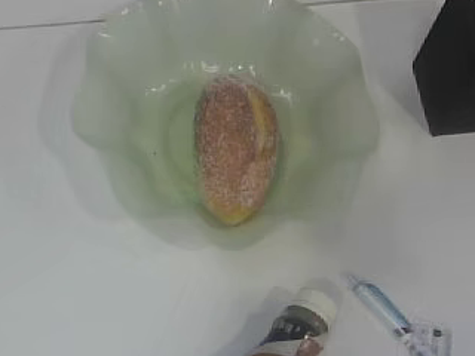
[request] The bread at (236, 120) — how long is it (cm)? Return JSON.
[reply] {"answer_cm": 10.7}
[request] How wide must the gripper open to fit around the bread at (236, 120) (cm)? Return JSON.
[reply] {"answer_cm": 5.7}
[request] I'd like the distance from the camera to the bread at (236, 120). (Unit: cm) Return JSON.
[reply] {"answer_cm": 50.7}
